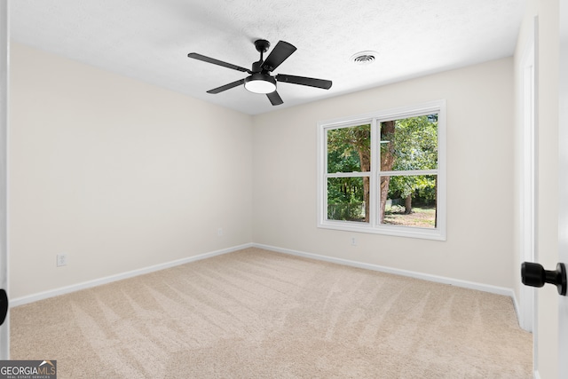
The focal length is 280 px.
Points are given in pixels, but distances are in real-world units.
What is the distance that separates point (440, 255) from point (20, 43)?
4.94 m

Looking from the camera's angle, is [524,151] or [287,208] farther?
[287,208]

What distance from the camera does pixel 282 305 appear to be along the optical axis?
266 cm

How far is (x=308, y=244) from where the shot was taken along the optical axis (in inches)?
176

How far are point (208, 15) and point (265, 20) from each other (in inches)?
18.5

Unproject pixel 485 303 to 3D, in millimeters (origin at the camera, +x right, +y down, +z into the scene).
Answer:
(1951, 1111, 2689)

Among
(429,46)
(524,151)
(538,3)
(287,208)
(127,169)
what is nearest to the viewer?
(538,3)

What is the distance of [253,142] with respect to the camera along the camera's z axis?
17.2 feet

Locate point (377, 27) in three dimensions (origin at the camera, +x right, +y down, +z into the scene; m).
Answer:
(0.81, -1.40, 2.40)

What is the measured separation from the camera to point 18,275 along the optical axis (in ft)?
8.75

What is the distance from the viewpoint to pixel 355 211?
13.7ft

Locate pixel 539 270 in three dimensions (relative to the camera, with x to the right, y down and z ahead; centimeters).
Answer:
(57, 18, 62)

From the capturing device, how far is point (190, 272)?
365 centimetres

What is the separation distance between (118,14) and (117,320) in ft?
8.30

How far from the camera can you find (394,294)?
2.94 metres

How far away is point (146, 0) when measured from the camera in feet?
6.79

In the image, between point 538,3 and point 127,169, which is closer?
point 538,3

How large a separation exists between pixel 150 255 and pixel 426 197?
370 cm

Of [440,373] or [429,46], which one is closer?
[440,373]

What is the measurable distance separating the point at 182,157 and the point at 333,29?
2.73 meters

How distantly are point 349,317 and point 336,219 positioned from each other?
2.05 meters

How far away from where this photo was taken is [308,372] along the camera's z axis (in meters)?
1.72

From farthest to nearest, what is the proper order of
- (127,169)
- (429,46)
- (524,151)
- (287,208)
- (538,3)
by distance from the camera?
(287,208) → (127,169) → (429,46) → (524,151) → (538,3)
